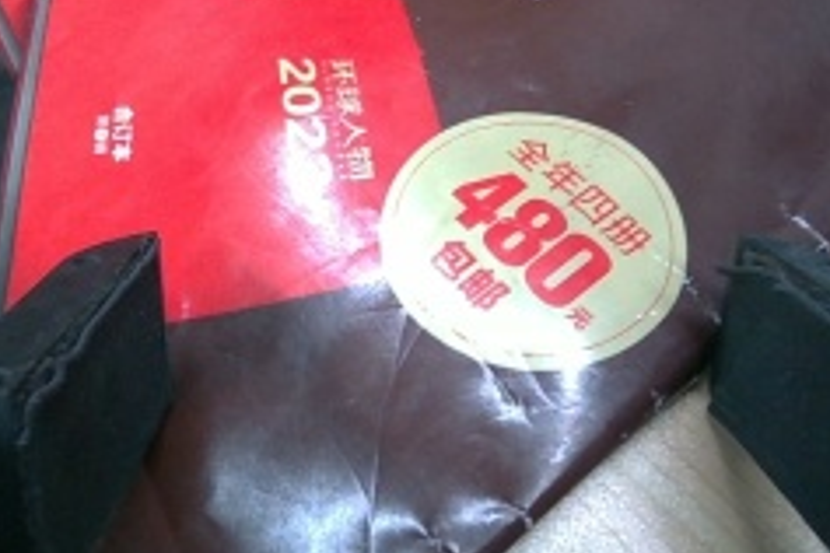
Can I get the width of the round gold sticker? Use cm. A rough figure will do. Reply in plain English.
The width of the round gold sticker is 4 centimetres.
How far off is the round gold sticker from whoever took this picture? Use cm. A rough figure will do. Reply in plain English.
The round gold sticker appears at a camera distance of 10 centimetres.
